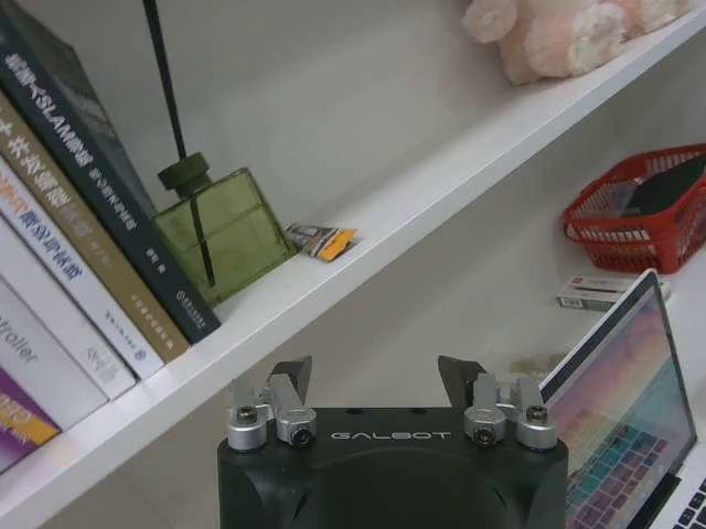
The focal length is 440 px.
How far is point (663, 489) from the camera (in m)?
0.39
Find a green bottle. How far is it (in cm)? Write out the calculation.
Location: (224, 234)
Opposite edges: (179, 162), (254, 279)
Span in the image = √((254 - 179)² + (279 - 162)²) = 139 px
True span ≈ 11.3 cm
Depth = focal length × true span / span in the image = 440 × 11.3 / 139 = 35.8 cm
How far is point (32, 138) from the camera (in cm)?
24.8
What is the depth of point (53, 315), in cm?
26.3
